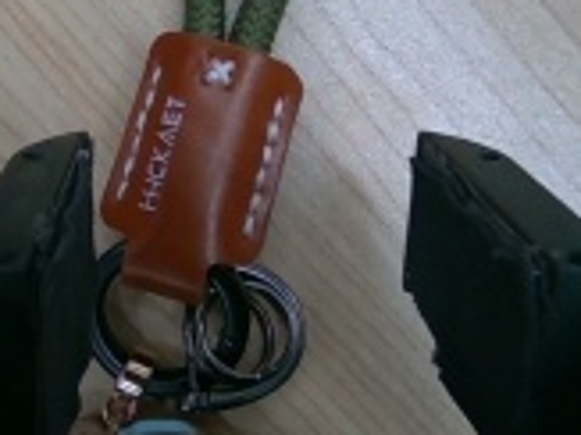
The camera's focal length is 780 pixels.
hey which is further back, the keychain @ (204, 165) or pixel (532, 262) As for the keychain @ (204, 165) and pixel (532, 262), the farther away is the keychain @ (204, 165).
Distance of the keychain @ (204, 165) relative to pixel (333, 108)? Roughly is fine. Measured in 3D, the distance from pixel (333, 108) to the keychain @ (204, 165) is 1in.
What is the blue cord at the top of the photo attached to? The cord is green; it's attached to the leather piece.
Could you figure out which of pixel (315, 244) and pixel (493, 222) is farther away? Depth comparison of pixel (315, 244) and pixel (493, 222): the farther is pixel (315, 244).
Quick sanity check: pixel (158, 276) more than 11in out from the camera? Return a boolean. false
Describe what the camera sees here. A brown leather piece with pale stitching and lettering lies on a light wood-grain surface, with a green cord at its top and dark metal rings at its bottom. Two black gripper fingers reach in from the left and right sides.
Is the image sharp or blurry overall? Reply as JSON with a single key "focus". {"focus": "blurry"}
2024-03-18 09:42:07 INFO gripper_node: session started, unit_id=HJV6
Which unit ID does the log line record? The log line records the unit ID HJV6.
